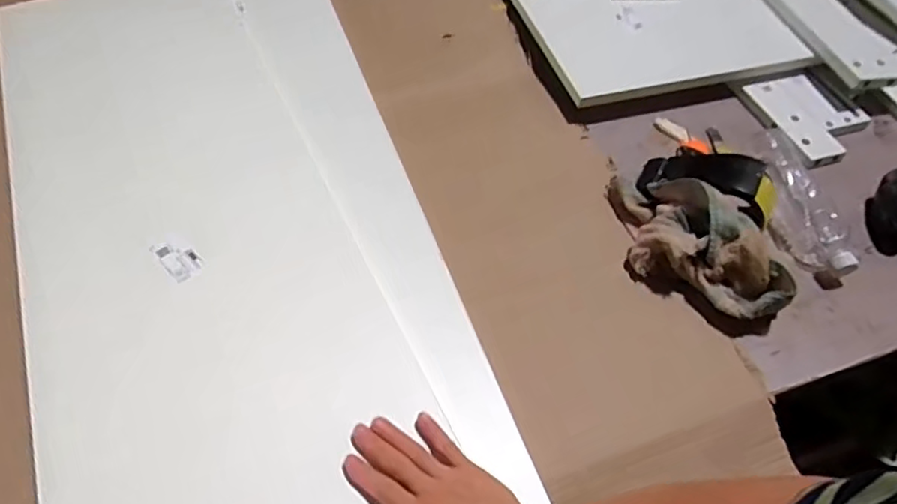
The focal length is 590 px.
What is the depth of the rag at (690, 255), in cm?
68.0
